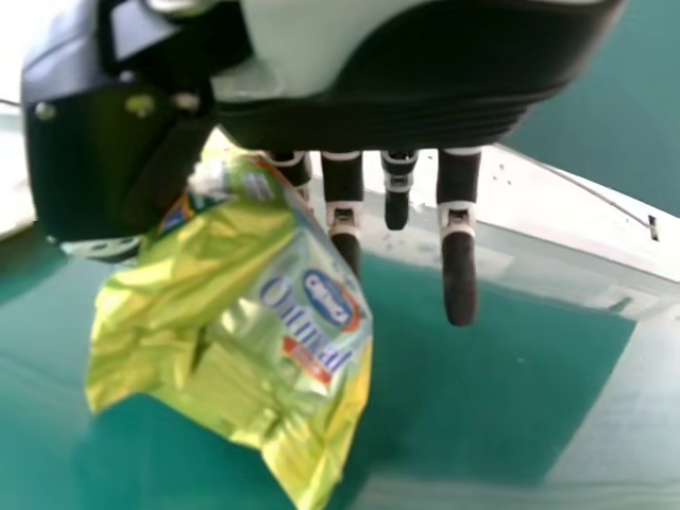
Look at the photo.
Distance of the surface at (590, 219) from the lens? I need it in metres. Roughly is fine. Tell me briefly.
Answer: Approximately 0.54 metres.
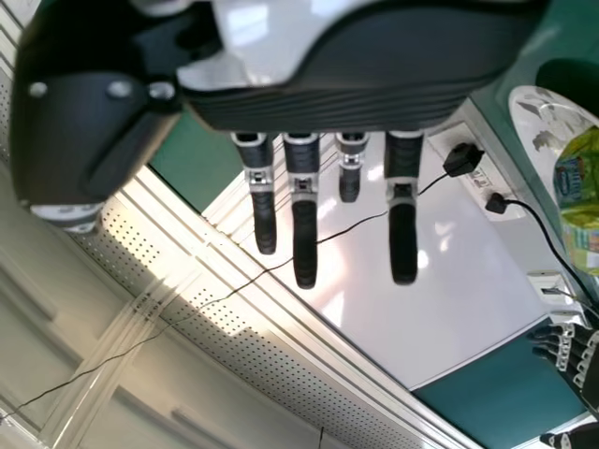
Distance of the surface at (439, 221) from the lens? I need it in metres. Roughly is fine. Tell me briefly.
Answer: Approximately 0.71 metres.
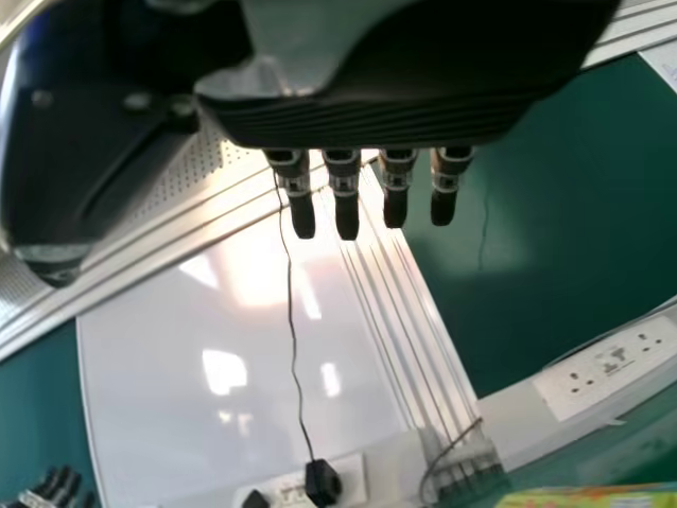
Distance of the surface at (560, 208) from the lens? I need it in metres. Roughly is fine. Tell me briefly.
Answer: Approximately 0.60 metres.
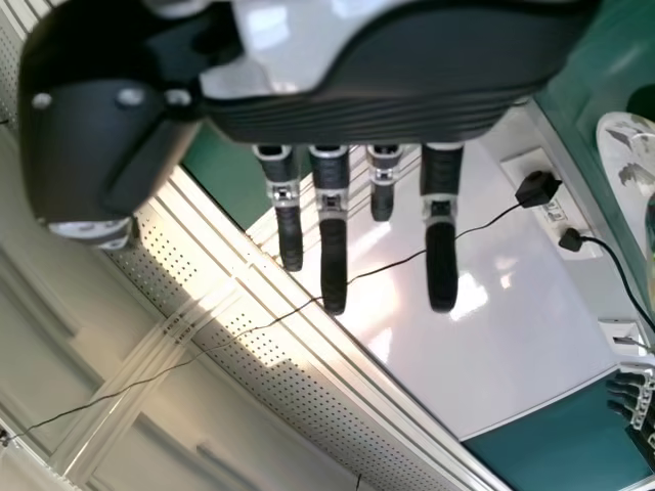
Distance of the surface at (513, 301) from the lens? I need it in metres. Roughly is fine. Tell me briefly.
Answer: Approximately 0.73 metres.
